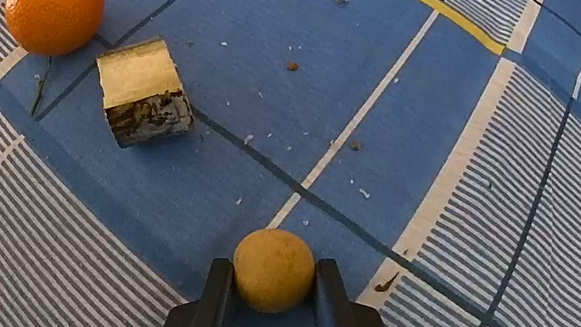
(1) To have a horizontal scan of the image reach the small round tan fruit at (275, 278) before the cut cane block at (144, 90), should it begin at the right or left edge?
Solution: right
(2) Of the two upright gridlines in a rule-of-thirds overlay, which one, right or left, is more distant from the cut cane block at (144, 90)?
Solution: right
